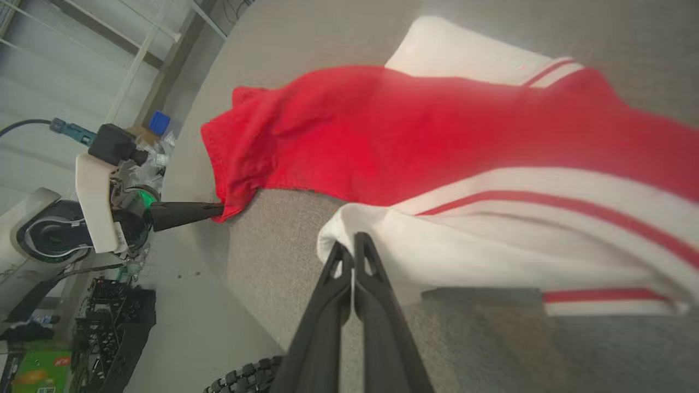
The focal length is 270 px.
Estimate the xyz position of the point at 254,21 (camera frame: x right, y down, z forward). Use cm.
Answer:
(-16.8, -34.8, 46.5)

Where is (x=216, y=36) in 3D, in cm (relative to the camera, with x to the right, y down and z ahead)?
(-84.3, -115.8, 167.4)

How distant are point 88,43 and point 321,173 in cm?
231.2

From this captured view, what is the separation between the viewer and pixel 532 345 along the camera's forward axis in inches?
5.08

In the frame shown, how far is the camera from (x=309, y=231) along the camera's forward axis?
233 millimetres

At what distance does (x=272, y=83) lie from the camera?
340mm

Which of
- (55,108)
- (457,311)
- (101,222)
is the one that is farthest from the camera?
(55,108)

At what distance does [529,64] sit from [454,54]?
52 millimetres

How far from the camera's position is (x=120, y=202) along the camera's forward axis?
25.9 centimetres

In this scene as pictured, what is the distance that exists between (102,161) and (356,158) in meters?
0.23

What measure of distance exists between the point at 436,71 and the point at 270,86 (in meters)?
0.23

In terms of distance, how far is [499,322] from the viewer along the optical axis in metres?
0.14

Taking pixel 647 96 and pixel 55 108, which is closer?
pixel 647 96

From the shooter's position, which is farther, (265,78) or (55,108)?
(55,108)

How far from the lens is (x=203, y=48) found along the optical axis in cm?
173.9

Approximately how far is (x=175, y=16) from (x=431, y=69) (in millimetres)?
2332

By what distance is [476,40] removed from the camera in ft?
0.60

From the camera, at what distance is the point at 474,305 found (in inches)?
5.81

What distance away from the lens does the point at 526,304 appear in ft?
0.44

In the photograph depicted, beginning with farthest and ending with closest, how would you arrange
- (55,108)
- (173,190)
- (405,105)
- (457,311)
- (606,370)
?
(55,108)
(173,190)
(405,105)
(457,311)
(606,370)

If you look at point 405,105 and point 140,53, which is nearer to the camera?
point 405,105

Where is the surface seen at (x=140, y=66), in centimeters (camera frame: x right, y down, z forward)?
(-141.1, -102.4, 176.0)

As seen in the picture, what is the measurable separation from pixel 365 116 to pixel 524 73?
0.357ft
